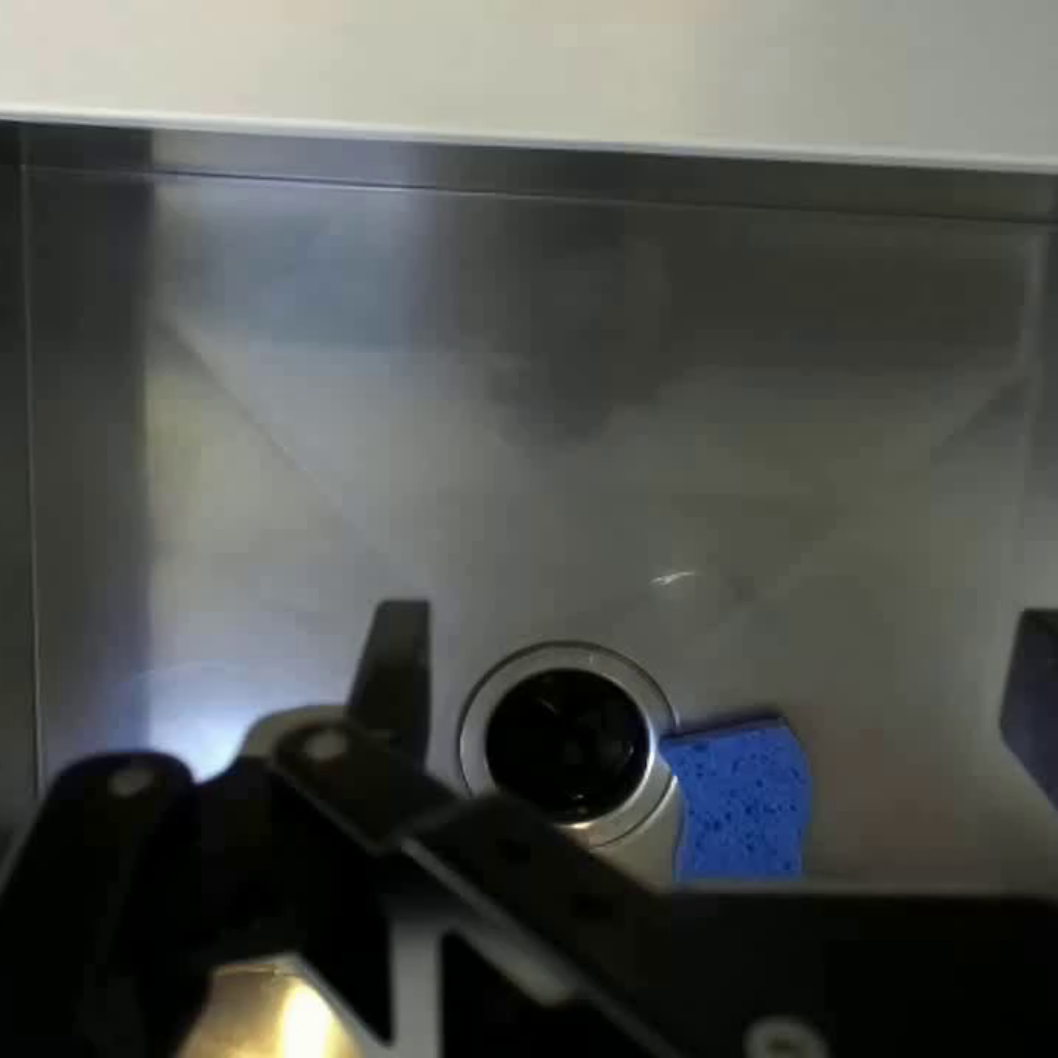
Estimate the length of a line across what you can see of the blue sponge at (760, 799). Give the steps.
Actual span ≈ 6.5 cm
Edge pixels: (685, 808), (812, 793)
Span in the image = √((812 - 685)² + (808 - 793)²) = 128 px
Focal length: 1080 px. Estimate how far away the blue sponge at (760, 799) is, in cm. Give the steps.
Depth = focal length × actual span / span in the image = 1080 × 6.5 / 128 = 54.8 cm
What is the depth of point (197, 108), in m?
0.354
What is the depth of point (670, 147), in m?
0.353
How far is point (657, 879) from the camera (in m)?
0.585
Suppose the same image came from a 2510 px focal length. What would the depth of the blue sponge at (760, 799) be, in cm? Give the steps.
Depth = focal length × actual span / span in the image = 2510 × 6.5 / 128 = 127.5 cm
